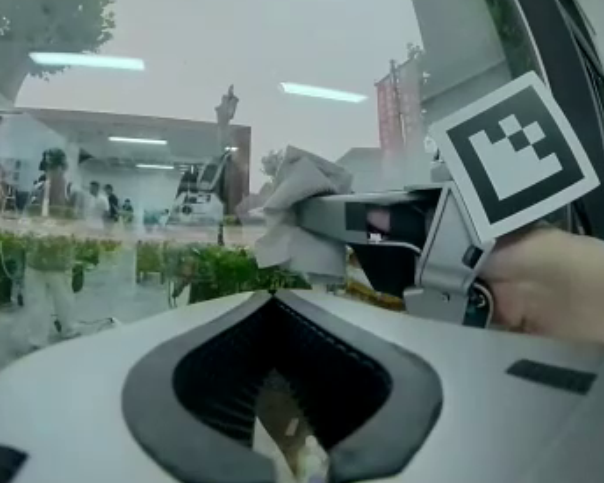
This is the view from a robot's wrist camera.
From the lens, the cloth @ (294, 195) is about 19.9cm away.
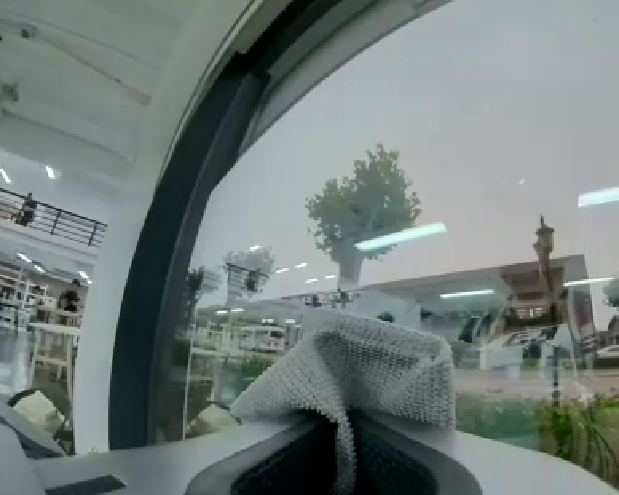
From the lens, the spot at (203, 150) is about 91.0cm away.
